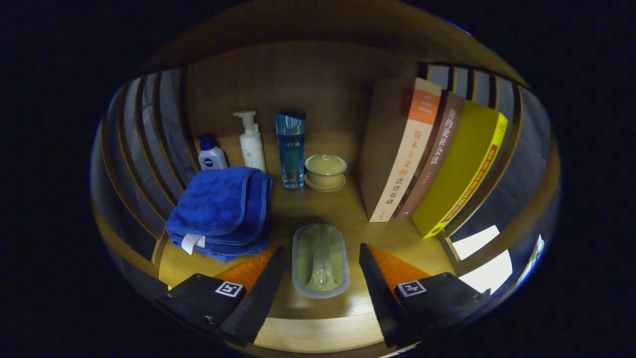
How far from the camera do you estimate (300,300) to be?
162mm

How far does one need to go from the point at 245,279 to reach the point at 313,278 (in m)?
0.094

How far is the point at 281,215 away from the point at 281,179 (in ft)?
0.396

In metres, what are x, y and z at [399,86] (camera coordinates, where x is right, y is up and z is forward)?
(0.103, 0.149, 0.157)

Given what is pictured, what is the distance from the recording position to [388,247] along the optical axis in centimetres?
23.6

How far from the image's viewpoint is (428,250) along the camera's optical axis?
22.2cm

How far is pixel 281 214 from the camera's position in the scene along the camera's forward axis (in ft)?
0.946

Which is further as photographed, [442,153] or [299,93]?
[299,93]

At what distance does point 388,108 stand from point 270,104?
218 mm

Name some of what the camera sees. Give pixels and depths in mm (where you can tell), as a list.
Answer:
- pale green dish [320,259]
- countertop [318,209]: 305 mm

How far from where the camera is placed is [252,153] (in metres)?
0.302

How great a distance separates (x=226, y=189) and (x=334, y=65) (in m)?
0.317

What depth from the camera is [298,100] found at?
273 millimetres

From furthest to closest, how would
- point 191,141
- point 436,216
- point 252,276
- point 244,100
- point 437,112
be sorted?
point 191,141 → point 244,100 → point 436,216 → point 437,112 → point 252,276

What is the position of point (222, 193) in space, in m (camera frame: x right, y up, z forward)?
(-0.147, -0.013, 0.211)

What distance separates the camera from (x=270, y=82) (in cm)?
23.9

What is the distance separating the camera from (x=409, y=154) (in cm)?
18.7

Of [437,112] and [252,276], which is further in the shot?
[437,112]
